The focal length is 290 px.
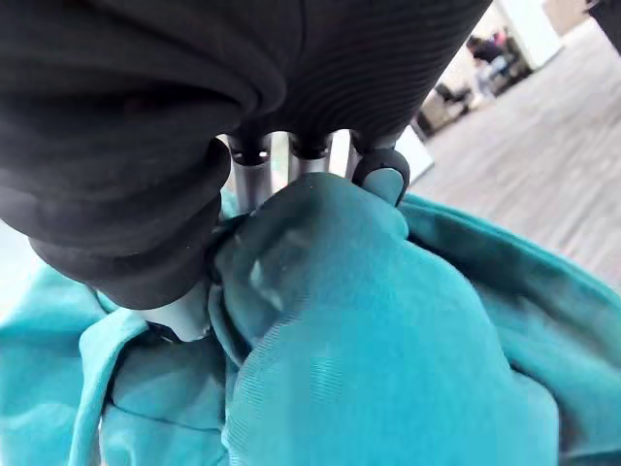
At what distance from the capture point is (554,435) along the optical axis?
0.06m

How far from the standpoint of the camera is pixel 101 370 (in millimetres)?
97

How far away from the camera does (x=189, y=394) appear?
9.8 cm

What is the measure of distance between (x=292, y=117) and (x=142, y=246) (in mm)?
51

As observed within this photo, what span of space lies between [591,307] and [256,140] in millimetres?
98

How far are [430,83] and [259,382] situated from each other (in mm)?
76

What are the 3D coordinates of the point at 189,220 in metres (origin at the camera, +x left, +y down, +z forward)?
(0.026, -0.006, 0.068)

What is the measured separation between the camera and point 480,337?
0.224 feet

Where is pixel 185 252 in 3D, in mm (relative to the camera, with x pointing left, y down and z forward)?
(28, 2, 72)

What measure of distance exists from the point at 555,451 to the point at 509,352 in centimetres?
2.6

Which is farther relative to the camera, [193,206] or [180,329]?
[180,329]

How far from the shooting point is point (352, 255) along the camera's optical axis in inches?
2.72

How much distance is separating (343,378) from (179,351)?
6.9 cm

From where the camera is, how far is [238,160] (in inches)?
3.95

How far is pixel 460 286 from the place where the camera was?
0.07m

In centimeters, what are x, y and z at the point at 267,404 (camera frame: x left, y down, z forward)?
(0.7, 3.5, 6.4)

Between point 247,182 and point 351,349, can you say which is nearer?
point 351,349

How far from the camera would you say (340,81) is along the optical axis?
66mm

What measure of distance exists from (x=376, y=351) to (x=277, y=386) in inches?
0.91

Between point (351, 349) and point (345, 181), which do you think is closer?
point (351, 349)

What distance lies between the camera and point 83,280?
66mm
